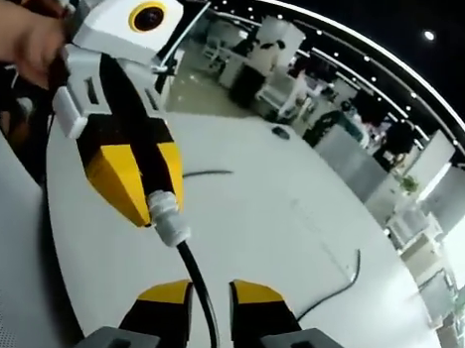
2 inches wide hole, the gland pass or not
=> yes
